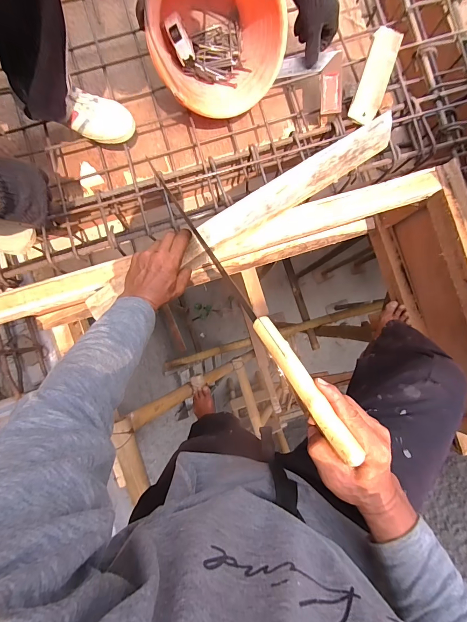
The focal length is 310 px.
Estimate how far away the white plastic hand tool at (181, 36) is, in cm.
58.2
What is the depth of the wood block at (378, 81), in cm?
60.9
